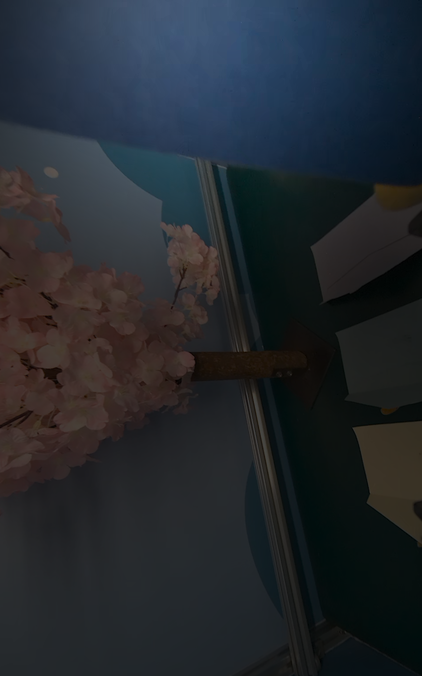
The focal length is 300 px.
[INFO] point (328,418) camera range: 51.1 centimetres.
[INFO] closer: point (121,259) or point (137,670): Point (137,670).
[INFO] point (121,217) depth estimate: 69.8 centimetres.
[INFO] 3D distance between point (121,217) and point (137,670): 81.1 centimetres.
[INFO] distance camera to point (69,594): 42.9 centimetres.
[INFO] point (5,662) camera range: 38.5 centimetres.
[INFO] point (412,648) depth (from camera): 36.0 centimetres.
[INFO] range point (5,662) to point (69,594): 9.0 centimetres.
